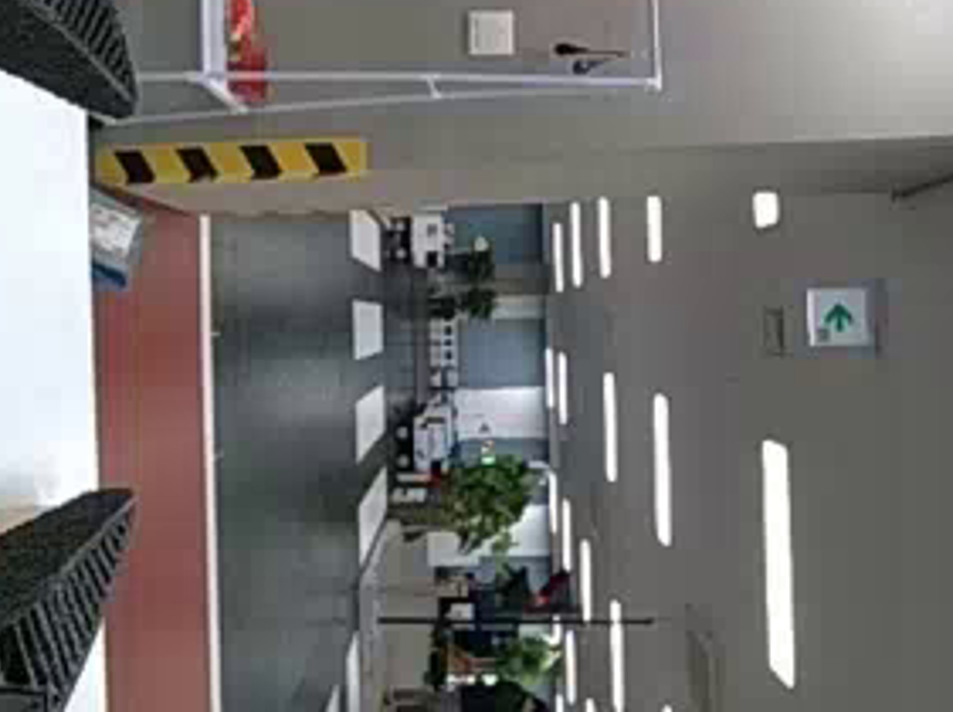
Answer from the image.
Please check if the plant at (490,486)'s width goes beyond 0.5 meters. (Y/N)
Y.
